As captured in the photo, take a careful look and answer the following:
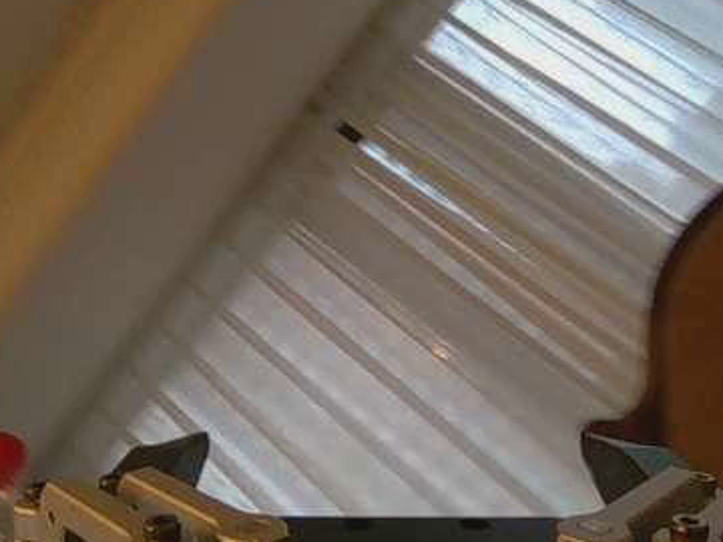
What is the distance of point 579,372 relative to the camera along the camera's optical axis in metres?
2.349

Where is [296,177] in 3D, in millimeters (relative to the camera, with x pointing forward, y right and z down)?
(2696, -222, -321)

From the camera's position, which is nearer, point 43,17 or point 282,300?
point 43,17

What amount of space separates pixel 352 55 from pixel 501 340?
1096 millimetres

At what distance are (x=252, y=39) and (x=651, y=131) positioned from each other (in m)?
1.230

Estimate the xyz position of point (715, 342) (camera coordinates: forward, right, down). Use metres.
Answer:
(1.664, 0.754, 0.151)

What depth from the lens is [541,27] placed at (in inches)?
99.12

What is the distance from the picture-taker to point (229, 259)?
2.718 m

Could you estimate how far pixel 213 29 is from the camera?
1.868 meters

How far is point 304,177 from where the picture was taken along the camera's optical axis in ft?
8.816

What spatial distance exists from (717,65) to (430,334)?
118.7cm

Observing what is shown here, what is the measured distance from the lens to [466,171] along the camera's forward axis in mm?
2538

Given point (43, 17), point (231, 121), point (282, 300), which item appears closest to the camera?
point (43, 17)

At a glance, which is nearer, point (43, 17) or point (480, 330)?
point (43, 17)

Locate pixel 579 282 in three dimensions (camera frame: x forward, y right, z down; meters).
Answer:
(2.387, 0.663, 0.033)

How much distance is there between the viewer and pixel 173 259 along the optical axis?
95.94 inches

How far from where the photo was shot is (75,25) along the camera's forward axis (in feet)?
6.027

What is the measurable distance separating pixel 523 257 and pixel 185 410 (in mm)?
1247

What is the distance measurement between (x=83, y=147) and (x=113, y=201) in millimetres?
167

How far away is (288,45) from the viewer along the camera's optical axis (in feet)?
7.110

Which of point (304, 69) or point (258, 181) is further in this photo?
point (258, 181)

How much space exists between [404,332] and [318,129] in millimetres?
761

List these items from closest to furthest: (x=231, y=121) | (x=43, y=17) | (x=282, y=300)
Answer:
(x=43, y=17), (x=231, y=121), (x=282, y=300)
